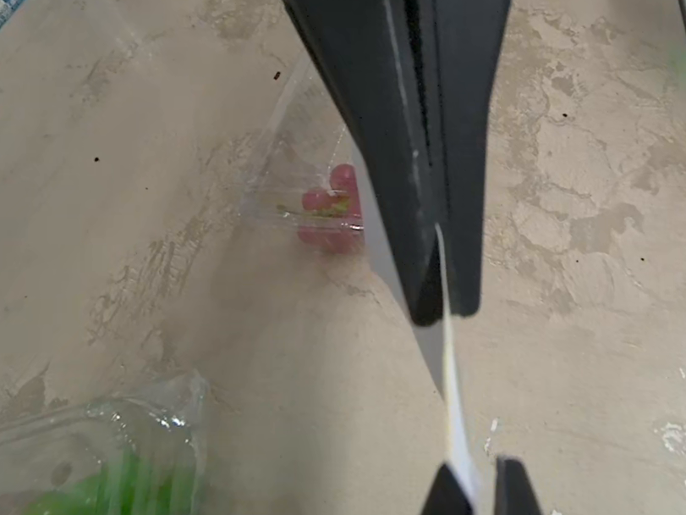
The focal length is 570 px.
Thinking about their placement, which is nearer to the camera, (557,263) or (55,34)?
(557,263)

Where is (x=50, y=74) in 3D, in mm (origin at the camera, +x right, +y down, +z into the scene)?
(-276, -173, 628)

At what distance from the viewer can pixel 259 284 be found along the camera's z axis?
40.5cm

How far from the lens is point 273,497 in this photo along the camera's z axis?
0.33 metres

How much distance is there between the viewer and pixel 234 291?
0.41m

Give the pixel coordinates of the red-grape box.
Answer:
[324,212]

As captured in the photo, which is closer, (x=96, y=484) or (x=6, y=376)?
(x=96, y=484)

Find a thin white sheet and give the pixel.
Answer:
[447,379]

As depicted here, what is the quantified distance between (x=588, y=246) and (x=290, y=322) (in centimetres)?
18.9

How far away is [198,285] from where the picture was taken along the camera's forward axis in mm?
423

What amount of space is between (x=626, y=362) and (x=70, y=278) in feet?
1.25

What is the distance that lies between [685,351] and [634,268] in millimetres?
52

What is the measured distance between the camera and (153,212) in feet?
1.56

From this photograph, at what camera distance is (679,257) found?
302 millimetres

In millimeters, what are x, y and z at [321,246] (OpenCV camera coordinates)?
(-12, -9, 403)

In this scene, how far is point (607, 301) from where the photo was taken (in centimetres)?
30.8

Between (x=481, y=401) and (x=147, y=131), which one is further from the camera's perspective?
(x=147, y=131)

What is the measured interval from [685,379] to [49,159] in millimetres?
521

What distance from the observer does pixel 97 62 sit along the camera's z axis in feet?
2.01
